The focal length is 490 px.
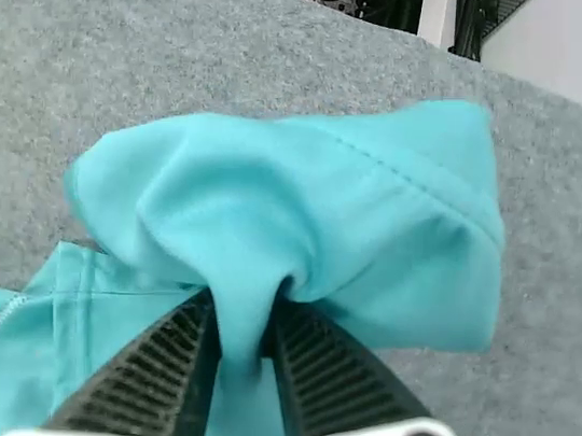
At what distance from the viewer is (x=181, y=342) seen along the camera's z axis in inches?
4.23

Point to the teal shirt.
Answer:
(287, 207)

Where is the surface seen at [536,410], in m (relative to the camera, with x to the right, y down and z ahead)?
(0.144, 0.113, 0.297)

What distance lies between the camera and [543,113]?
0.328 metres

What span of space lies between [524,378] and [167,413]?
0.893 ft

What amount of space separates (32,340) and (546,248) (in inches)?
11.58

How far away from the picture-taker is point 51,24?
11.40 inches

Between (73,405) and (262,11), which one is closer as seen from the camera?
(73,405)

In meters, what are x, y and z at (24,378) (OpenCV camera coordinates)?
(-0.123, 0.074, 0.222)

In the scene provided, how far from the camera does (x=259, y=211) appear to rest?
0.129m

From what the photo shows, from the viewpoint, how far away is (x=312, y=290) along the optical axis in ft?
0.434

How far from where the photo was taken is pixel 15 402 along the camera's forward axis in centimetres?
21.8

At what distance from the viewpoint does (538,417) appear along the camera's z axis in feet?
0.972

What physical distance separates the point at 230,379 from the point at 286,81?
21.6 centimetres

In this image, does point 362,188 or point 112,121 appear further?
point 112,121

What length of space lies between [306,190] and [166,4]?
231 millimetres

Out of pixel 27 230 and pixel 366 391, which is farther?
pixel 27 230

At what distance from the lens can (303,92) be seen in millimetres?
305
